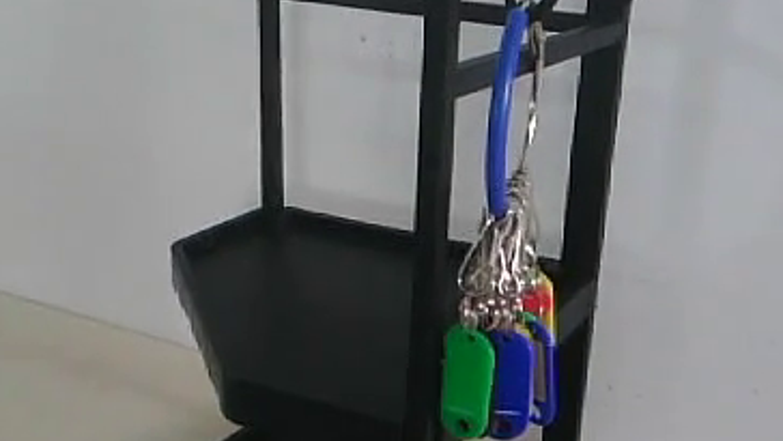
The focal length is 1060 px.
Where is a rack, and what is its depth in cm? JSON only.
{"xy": [317, 313], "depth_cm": 56.1}
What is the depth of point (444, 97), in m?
0.381
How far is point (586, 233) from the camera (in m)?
0.611
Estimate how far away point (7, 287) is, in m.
1.020
